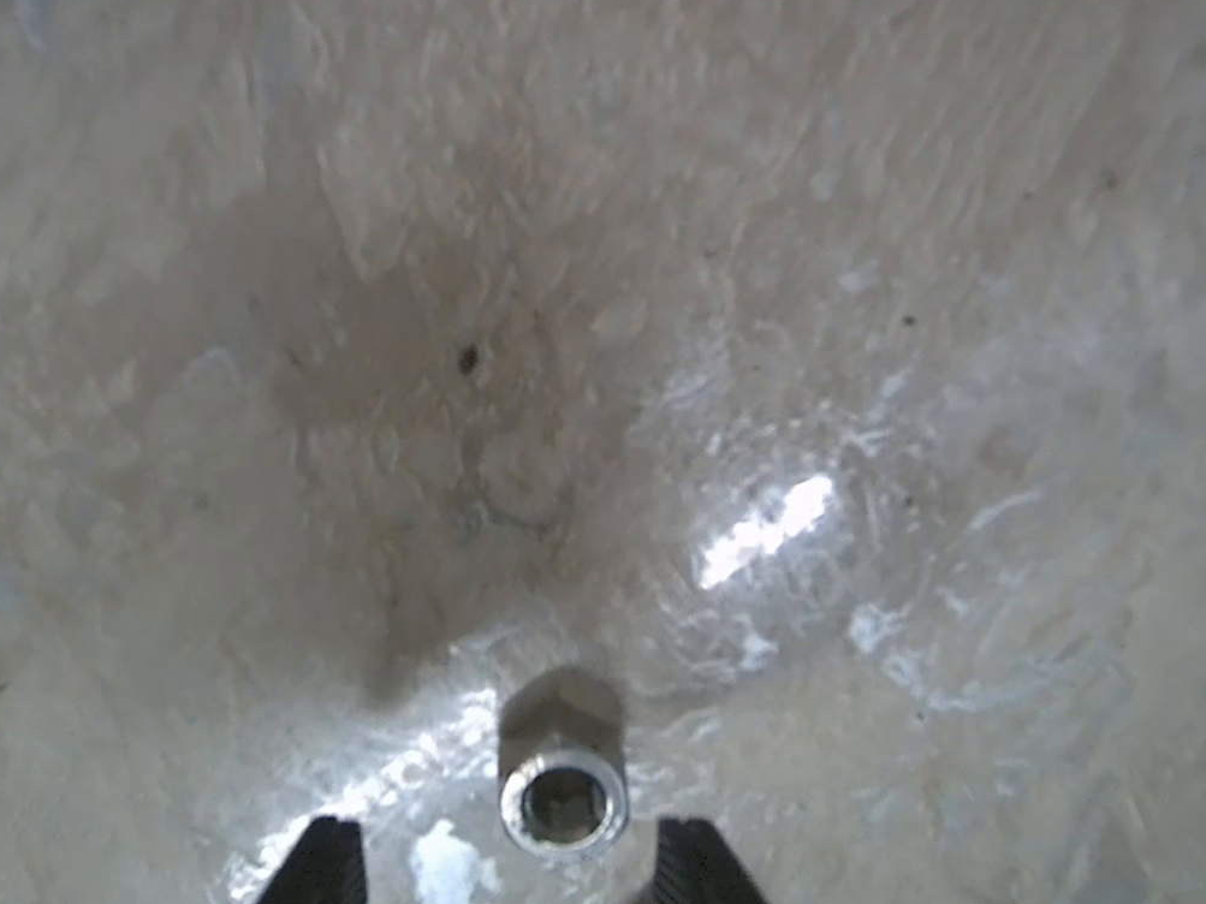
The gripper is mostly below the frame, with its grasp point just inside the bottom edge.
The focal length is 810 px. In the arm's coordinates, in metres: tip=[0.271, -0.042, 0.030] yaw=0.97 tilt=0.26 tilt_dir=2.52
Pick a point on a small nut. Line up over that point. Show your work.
Small nut: pixel (565, 801)
Going straight down, the gripper lands at: (514, 792)
Gap right in the picture ≈ 0.007 m
Gap up in the picture ≈ -0.003 m
Picture right, in the arm's axes = (cos(yaw), sin(yaw)) = (cos(0.97), sin(0.97)) = (0.565, 0.825)
Picture up, in the arm's axes = (-sin(yaw), cos(yaw)) = (-0.825, 0.565)
Move = gap right × picture right + gap up × picture up = 0.007 × (0.565, 0.825) + (-0.003) × (-0.825, 0.565) = (0.006, 0.004) m
New position = tip + move = (0.271, -0.042) + (0.006, 0.004) = (0.277, -0.038) m
Distance to move = √(0.006² + 0.004²) = 0.007 m
Lined up before the move (within 0.02 m)? 0.007 < 0.02, so yes
